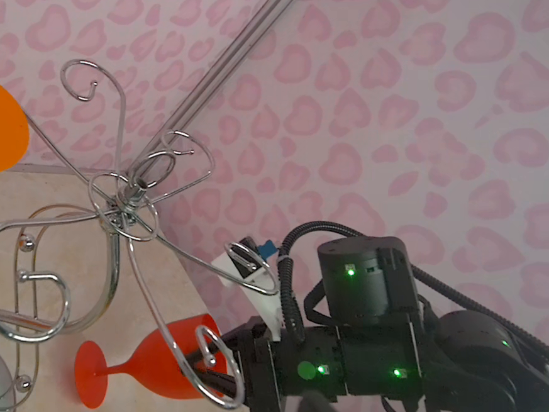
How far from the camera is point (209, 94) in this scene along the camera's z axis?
2.962 ft

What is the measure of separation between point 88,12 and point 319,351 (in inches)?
20.07

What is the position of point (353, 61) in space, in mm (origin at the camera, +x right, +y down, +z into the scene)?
(127, -243, 827)

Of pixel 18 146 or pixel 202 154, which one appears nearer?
pixel 18 146

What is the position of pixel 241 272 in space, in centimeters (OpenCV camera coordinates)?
(-3.7, 6.2, 43.7)

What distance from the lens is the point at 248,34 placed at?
2.822ft

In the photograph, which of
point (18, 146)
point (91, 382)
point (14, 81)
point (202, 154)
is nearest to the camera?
point (18, 146)

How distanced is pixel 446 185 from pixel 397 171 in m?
0.069

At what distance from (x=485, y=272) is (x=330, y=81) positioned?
1.213 feet

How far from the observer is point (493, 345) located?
39.9cm

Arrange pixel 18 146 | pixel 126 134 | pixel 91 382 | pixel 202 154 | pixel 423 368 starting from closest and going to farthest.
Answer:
1. pixel 18 146
2. pixel 423 368
3. pixel 91 382
4. pixel 126 134
5. pixel 202 154

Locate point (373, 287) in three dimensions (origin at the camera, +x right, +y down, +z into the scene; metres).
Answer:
(0.073, 0.062, 0.403)

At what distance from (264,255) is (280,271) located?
0.067 ft

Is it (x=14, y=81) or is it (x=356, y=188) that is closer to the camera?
(x=14, y=81)

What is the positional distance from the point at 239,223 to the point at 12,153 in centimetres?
71.8

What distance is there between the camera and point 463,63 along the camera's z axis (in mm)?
776

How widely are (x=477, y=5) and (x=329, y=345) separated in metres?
0.588

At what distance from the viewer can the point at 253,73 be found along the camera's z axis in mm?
889

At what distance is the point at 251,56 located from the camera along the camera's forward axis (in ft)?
2.912

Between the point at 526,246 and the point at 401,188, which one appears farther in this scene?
the point at 401,188

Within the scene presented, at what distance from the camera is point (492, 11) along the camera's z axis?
762mm

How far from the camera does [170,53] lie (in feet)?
2.492

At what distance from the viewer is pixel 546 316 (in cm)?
75.7
